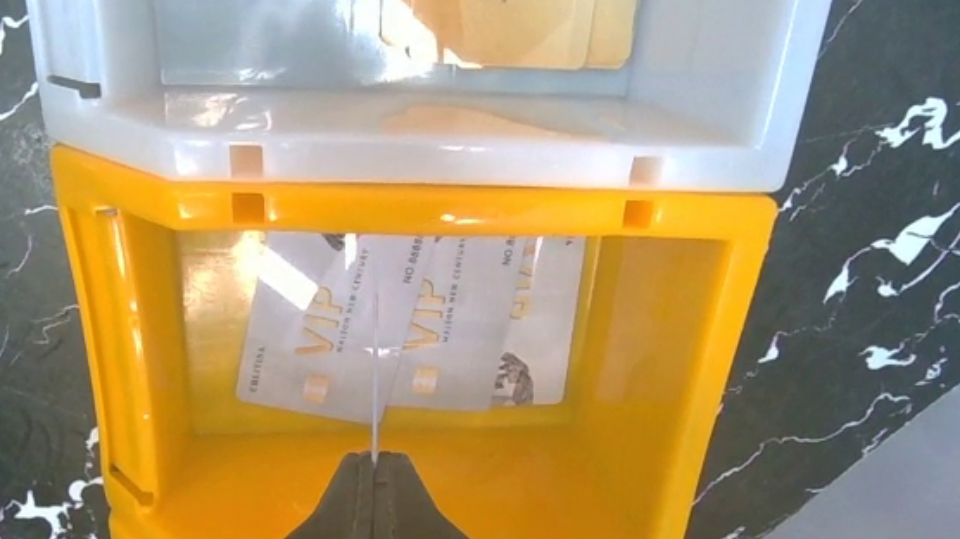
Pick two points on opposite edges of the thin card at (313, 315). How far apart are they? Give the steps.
Physical size ≈ 5.3 cm
Edges: (253, 304), (404, 332)
Apparent size = √((404 - 253)² + (332 - 304)²) = 154 px
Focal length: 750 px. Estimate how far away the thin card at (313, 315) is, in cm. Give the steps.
Distance = focal length · physical size / apparent size = 750 · 5.3 / 154 = 25.8 cm
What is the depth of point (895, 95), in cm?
24.6
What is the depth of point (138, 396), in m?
0.22
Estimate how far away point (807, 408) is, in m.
0.30
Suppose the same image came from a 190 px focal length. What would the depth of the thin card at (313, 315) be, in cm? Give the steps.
Distance = focal length · physical size / apparent size = 190 · 5.3 / 154 = 6.5 cm
